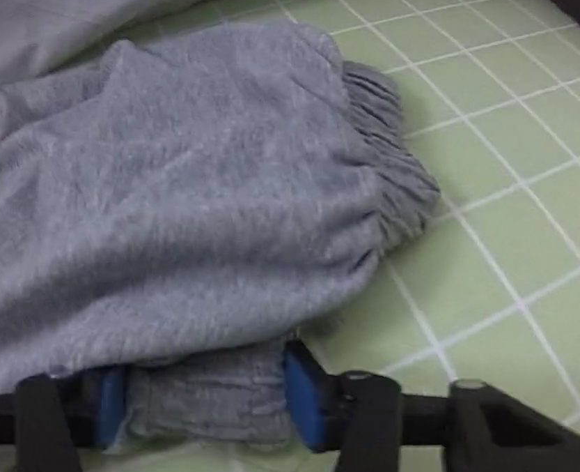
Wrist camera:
**Question:** What's the spatial distance between the spot at pixel (24, 7) and the spot at pixel (520, 63), in cm? Digits only.
**Answer:** 28.0

**Question:** For the spot at pixel (24, 7) and the spot at pixel (427, 245), which is farther from the camera?
**Answer:** spot at pixel (24, 7)

**Question:** Where along the depth axis is the spot at pixel (520, 63), counting from the camera, in cm? Digits only.
**Answer:** 26.1

**Question:** I'm trying to tell which is farther from the camera, the spot at pixel (502, 335) or the spot at pixel (480, 83).
**Answer:** spot at pixel (480, 83)

**Question:** Estimate the camera's range to the spot at pixel (318, 249). (Unit: cm) Digits only.
**Answer:** 13.9

